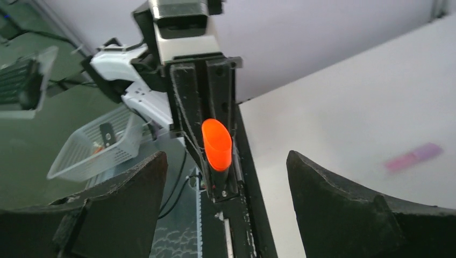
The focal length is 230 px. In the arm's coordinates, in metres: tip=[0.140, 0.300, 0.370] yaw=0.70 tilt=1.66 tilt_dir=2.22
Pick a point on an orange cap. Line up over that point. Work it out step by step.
Orange cap: pixel (215, 134)
Going straight down, the gripper lands at: (227, 155)
Gap right in the picture ≈ -0.005 m
Gap up in the picture ≈ 0.013 m
Picture right, in the arm's axes = (cos(yaw), sin(yaw)) = (cos(0.70), sin(0.70)) = (0.765, 0.644)
Picture up, in the arm's axes = (-sin(yaw), cos(yaw)) = (-0.644, 0.765)
Move = gap right × picture right + gap up × picture up = -0.005 × (0.765, 0.644) + 0.013 × (-0.644, 0.765) = (-0.012, 0.007) m
Target = tip + move = (0.140, 0.300) + (-0.012, 0.007) = (0.128, 0.307) m
Distance to move = √((-0.012)² + 0.007²) = 0.014 m
Lined up before the move (within 0.02 m)? 0.014 < 0.02, so yes
